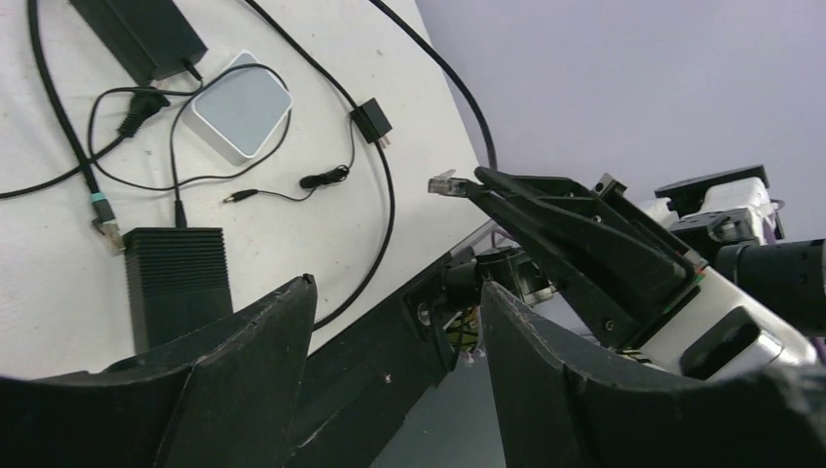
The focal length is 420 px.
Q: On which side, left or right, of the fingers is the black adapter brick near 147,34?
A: To reach the black adapter brick near 147,34, the hand has to go left.
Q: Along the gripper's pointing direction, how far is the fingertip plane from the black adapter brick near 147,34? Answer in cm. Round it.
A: The along-axis distance from the fingertips to the black adapter brick near 147,34 works out to 25 cm.
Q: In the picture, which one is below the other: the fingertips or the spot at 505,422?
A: The spot at 505,422 appears below the fingertips in the picture.
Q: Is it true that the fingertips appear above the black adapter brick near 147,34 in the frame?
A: No.
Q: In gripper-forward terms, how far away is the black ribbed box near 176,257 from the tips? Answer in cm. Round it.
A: The approach depth from the fingertips to the black ribbed box near 176,257 is about 10 cm.
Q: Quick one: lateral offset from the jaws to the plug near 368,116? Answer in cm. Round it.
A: Laterally, the plug near 368,116 lies away from the gripper tips by 5 cm left.
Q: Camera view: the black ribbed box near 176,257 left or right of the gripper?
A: Relative to the gripper, the black ribbed box near 176,257 is on the left.
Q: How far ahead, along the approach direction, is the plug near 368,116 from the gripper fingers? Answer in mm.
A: The axial distance from the jaws to the plug near 368,116 is 375 mm.
